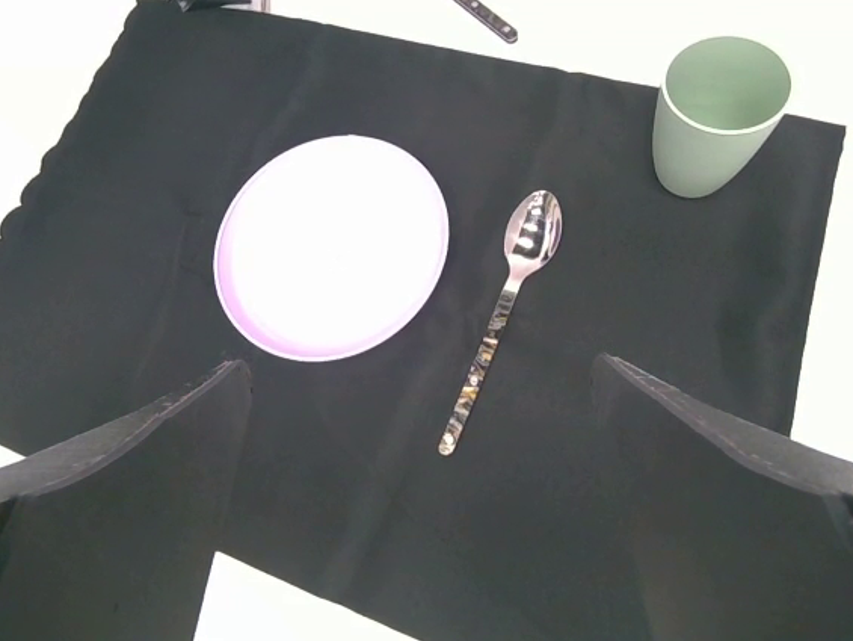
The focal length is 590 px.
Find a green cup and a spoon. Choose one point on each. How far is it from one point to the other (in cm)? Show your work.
Green cup: at (726, 88), depth ≈ 40.7 cm
Spoon: at (532, 239), depth ≈ 44.7 cm
Gap in the image plane ≈ 16.4 cm
Depth gap = 44.7 − 40.7 = 4.0 cm
Total distance = √(gap in the image plane² + depth gap²) = √(16.4² + 4.0²) = 16.9 cm
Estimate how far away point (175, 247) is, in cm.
53.4
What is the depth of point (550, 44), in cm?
53.0
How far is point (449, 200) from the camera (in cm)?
49.4
